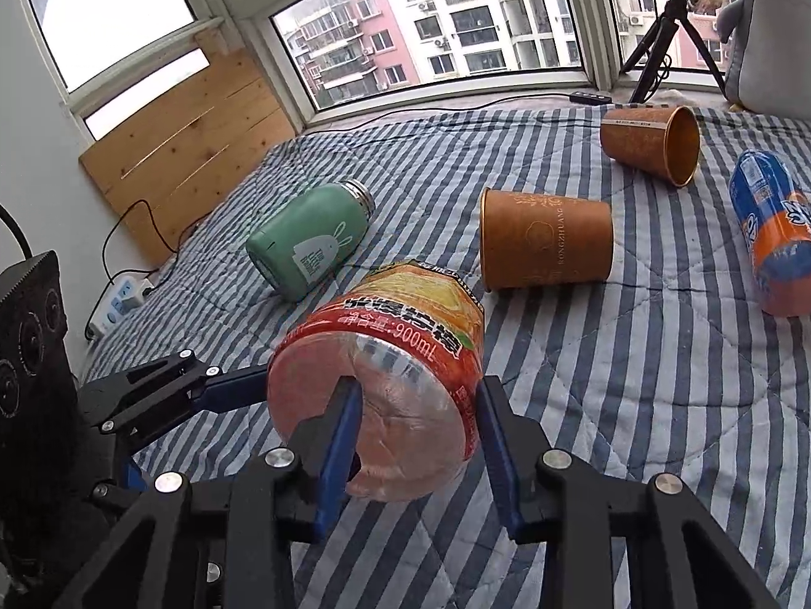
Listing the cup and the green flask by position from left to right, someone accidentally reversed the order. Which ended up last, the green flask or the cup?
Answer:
The green flask
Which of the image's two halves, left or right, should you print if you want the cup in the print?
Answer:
Right
